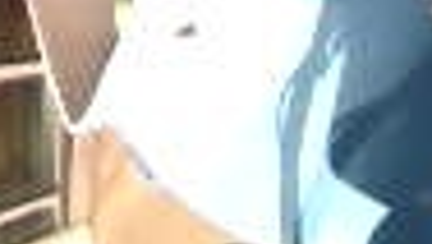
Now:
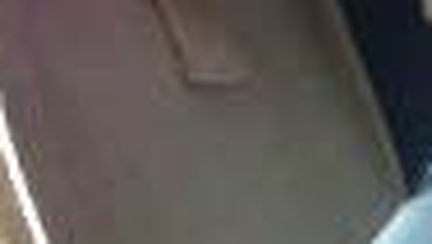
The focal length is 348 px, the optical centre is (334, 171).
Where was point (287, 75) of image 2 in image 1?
out of view
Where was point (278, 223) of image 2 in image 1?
out of view
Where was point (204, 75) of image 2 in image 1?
out of view
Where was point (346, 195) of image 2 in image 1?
out of view
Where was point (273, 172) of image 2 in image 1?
out of view
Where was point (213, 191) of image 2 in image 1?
out of view
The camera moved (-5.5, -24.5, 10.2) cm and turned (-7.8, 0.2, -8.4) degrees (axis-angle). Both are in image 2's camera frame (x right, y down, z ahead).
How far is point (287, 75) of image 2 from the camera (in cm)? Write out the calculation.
Same point in image 1: out of view, so can't triangulate
Depth ≈ 13.0 cm
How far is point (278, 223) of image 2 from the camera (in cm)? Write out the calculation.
Same point in image 1: out of view, so can't triangulate
Depth ≈ 11.3 cm
